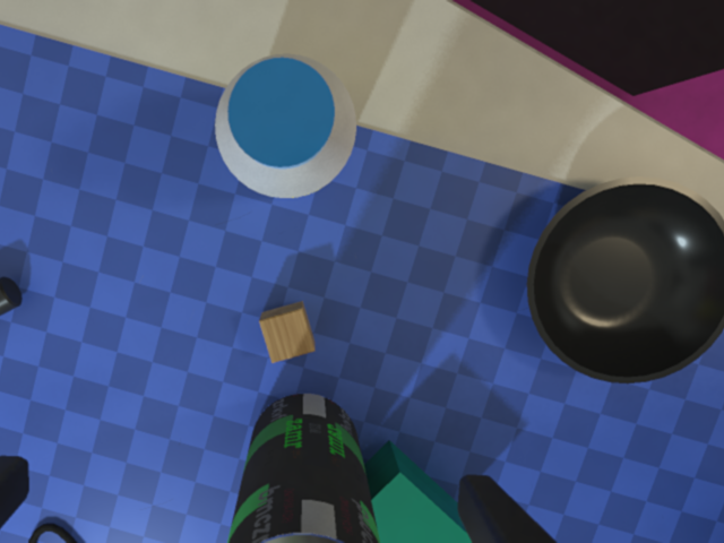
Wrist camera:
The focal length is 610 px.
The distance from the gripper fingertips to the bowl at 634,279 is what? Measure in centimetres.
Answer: 23.3 centimetres.
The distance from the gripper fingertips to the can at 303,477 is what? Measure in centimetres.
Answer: 7.6 centimetres.
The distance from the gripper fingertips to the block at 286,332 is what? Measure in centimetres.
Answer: 14.2 centimetres.
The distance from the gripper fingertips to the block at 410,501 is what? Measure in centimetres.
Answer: 15.7 centimetres.
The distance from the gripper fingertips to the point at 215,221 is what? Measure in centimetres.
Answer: 17.4 centimetres.
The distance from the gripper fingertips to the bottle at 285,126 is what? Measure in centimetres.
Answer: 9.5 centimetres.
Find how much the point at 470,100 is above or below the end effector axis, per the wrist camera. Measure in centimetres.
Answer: Up by 10.5 centimetres.
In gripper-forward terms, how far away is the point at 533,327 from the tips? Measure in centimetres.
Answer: 16.1 centimetres.
